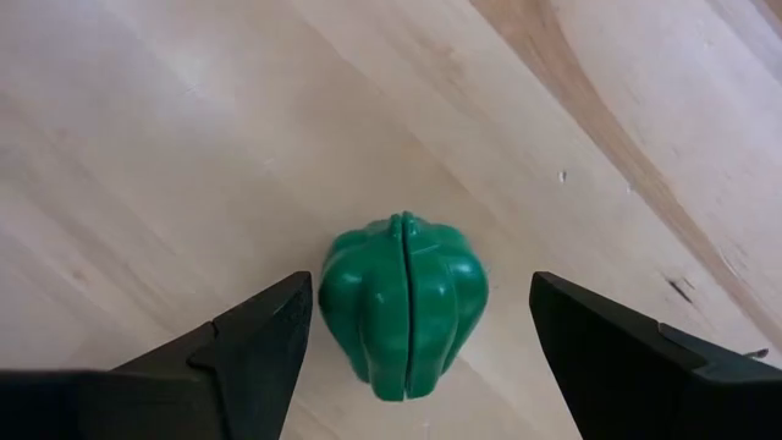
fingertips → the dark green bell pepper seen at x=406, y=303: 1.0 cm.
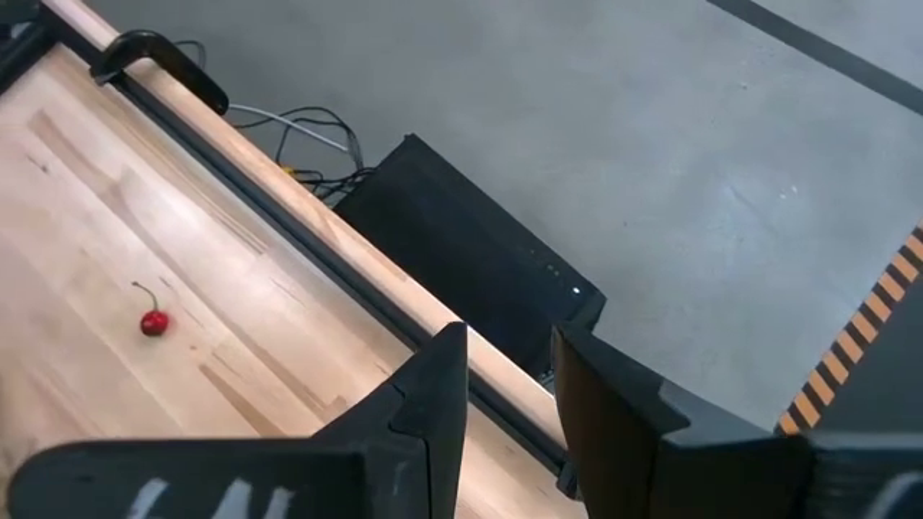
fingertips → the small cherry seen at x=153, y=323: 43.6 cm.
